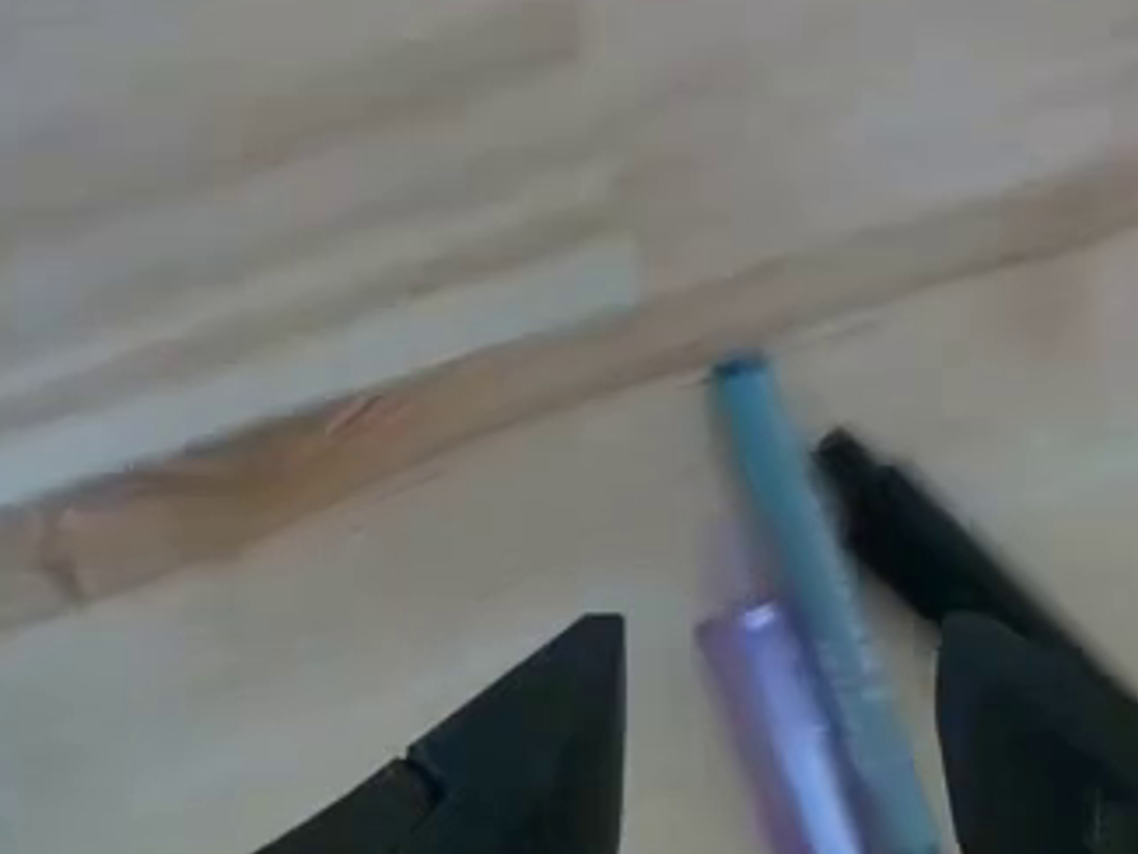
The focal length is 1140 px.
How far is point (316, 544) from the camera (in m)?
0.148
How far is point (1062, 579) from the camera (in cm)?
16.3
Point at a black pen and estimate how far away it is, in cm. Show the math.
Pixel: (919, 551)
Edges: (925, 617), (987, 554)
Span in pixels = √((987 − 925)² + (617 − 554)²) = 88 px
Physical span ≈ 1.2 cm
Depth = focal length × physical span / span in pixels = 1140 × 1.2 / 88 = 15.5 cm
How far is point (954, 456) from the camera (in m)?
0.157
